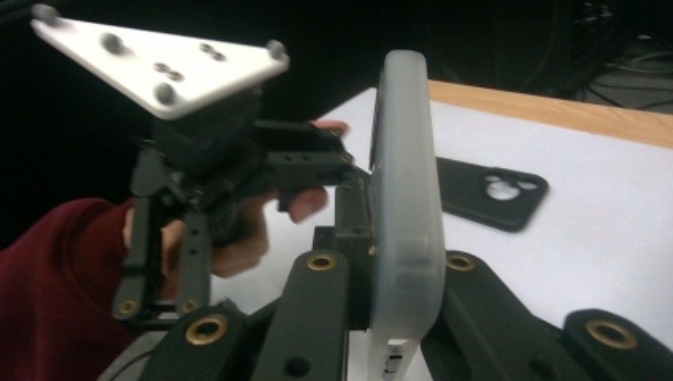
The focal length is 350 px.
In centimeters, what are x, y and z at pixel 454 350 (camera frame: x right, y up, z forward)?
(2.3, -3.1, 6.7)

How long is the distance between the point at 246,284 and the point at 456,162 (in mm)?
274

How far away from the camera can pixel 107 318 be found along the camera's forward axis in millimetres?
216

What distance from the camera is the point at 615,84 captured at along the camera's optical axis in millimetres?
1531

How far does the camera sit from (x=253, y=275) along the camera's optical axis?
14.80 inches

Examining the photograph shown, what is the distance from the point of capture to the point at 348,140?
545mm

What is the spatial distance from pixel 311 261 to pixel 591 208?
0.331m

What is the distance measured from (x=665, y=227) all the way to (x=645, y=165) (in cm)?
8.3

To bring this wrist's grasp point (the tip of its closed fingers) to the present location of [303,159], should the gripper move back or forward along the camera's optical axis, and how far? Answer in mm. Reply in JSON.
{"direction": "forward", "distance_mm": 78}

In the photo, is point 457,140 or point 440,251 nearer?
point 440,251

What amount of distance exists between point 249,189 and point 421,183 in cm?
12.3

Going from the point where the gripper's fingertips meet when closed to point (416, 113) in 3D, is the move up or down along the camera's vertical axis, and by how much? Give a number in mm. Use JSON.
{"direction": "up", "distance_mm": 25}

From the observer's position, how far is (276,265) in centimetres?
37.6

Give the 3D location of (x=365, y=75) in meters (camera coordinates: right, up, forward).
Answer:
(0.127, 0.480, 1.449)

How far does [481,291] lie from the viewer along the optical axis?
0.220 ft

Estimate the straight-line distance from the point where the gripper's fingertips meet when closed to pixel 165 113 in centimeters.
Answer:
8.2

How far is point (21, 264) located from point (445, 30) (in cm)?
162.6

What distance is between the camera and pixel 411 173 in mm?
74

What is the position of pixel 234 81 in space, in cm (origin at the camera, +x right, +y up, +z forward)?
(-4.3, 4.5, 14.4)

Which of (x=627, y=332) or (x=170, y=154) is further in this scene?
(x=170, y=154)

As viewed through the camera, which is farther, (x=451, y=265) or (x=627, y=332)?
(x=451, y=265)

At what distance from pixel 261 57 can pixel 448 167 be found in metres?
0.298

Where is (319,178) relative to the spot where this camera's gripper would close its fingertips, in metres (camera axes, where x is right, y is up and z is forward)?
(-0.018, 0.013, 0.082)

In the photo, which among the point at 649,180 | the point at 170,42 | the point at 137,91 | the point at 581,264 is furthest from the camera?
the point at 649,180

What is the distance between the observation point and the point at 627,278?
0.252 m

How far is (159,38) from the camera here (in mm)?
147

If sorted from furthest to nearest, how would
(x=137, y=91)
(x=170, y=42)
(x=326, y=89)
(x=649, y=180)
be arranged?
(x=326, y=89) > (x=649, y=180) > (x=170, y=42) > (x=137, y=91)
